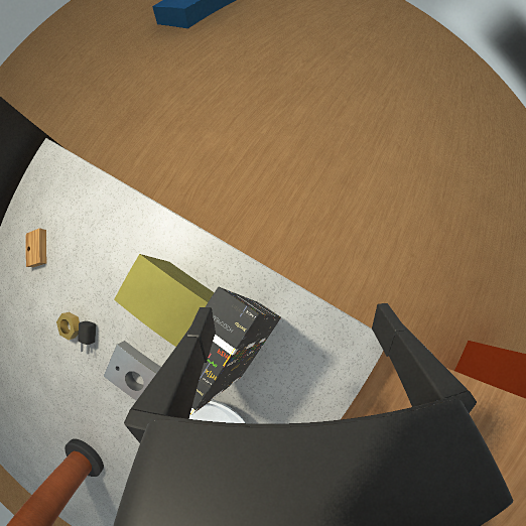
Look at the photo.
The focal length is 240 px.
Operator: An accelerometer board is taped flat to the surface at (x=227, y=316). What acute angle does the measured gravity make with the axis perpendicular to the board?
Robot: 17°
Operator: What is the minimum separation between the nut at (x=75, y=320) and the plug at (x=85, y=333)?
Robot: 10 millimetres
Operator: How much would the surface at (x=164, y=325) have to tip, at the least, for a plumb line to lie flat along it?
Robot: 90°
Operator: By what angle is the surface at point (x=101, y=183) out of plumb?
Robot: 90°
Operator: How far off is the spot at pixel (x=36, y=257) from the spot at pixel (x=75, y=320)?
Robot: 139 millimetres
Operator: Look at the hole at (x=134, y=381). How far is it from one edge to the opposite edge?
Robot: 32 millimetres
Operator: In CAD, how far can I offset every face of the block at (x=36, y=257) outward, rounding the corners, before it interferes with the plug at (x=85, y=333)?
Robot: 138 millimetres
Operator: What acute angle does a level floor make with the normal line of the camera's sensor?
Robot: 84°
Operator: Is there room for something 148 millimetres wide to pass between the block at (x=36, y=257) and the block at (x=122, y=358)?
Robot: yes
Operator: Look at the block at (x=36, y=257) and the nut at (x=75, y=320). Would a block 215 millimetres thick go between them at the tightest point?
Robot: no
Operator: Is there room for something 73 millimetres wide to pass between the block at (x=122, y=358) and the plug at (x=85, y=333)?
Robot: no
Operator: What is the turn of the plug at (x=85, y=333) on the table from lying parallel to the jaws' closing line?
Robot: 79°
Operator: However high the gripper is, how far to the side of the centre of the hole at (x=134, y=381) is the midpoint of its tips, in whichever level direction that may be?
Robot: 231 millimetres
